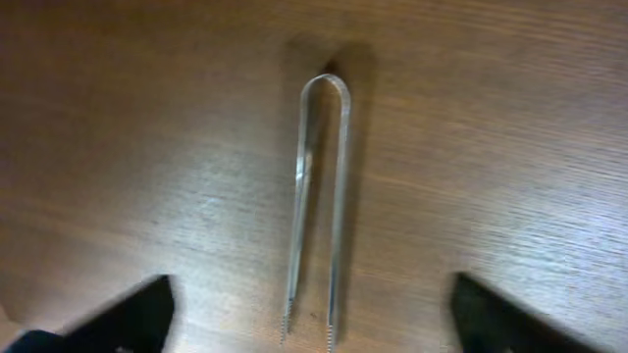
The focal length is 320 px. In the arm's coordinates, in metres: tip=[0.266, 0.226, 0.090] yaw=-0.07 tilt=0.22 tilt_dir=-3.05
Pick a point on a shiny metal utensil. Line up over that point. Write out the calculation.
Shiny metal utensil: at (306, 146)
Going straight down, the gripper lands at: (351, 154)
Gap right in the picture ~ -0.026 m
Gap up in the picture ~ 0.002 m
Picture right, in the arm's axes = (cos(yaw), sin(yaw)) = (cos(-0.07), sin(-0.07)) = (0.998, -0.070)
Picture up, in the arm's axes = (-sin(yaw), cos(yaw)) = (0.070, 0.998)
Move = gap right * picture right + gap up * picture up = -0.026 * (0.998, -0.070) + 0.002 * (0.070, 0.998) = (-0.026, 0.004) m
New position = tip + move = (0.266, 0.226) + (-0.026, 0.004) = (0.240, 0.230) m
Distance to move = sqrt((-0.026)**2 + 0.004**2) = 0.026 m
Lined up already (within 0.02 m)? 0.026 >= 0.02, so no
